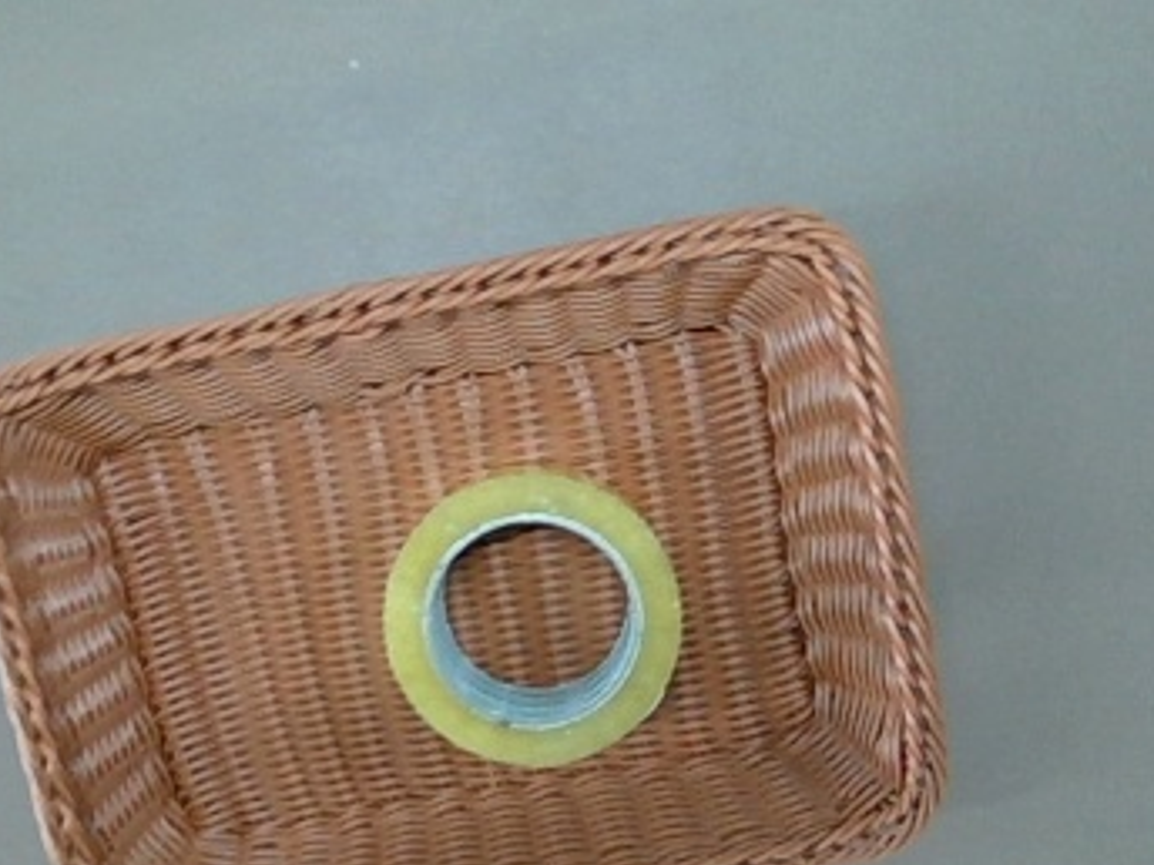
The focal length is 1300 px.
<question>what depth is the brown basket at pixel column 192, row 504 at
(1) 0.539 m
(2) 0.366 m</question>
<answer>1</answer>
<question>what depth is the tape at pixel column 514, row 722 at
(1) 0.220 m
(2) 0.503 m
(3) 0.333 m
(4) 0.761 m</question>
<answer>2</answer>
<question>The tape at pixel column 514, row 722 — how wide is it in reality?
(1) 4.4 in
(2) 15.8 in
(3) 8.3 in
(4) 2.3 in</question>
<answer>1</answer>
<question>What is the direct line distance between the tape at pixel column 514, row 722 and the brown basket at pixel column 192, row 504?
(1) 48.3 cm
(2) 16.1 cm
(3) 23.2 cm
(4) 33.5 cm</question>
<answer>2</answer>
